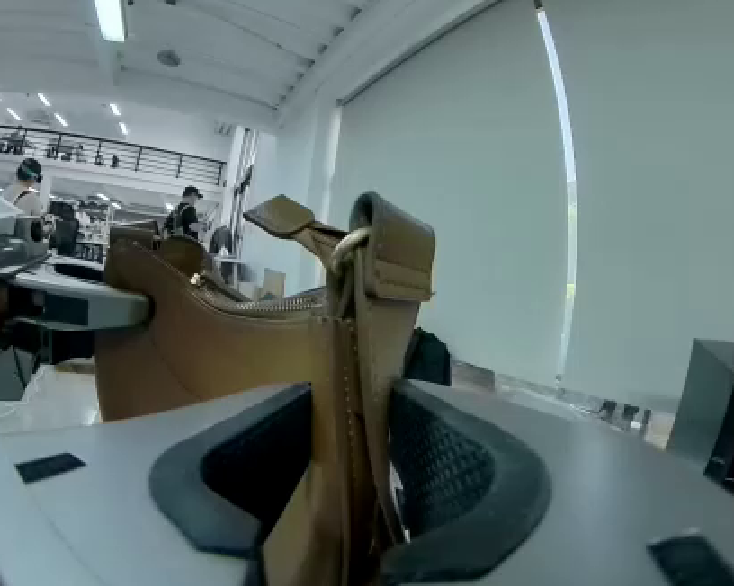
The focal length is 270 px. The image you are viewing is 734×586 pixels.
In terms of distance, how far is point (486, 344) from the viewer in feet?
3.746

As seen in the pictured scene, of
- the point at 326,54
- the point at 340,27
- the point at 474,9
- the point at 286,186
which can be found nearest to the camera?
the point at 474,9

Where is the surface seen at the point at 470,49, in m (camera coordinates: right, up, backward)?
(0.566, 1.248, -1.037)

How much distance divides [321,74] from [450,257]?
1.969m

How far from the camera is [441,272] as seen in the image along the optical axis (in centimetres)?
131.0

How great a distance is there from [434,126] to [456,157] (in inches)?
10.19

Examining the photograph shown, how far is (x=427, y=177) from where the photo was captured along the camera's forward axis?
1352 millimetres

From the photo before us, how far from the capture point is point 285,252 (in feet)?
7.950

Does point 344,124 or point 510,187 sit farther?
point 344,124

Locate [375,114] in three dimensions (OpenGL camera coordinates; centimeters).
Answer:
(6.6, 126.2, -167.4)

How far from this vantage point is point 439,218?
4.278 feet

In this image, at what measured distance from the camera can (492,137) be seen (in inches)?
40.90

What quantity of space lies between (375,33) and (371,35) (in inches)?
1.48

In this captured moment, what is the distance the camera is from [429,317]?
1.381 m

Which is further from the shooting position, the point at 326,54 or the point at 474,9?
the point at 326,54

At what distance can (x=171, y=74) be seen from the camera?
1.781 meters

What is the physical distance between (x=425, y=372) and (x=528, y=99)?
4.226ft

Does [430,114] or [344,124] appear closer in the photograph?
[430,114]

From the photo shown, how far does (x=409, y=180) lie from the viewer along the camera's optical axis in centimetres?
145.2

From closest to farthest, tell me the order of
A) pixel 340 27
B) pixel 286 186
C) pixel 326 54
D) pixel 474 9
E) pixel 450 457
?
pixel 450 457 → pixel 474 9 → pixel 340 27 → pixel 326 54 → pixel 286 186

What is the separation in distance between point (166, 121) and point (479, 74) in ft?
16.616

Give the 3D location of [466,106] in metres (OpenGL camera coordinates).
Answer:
(0.509, 0.904, -1.114)

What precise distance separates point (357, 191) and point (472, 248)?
1.011 m
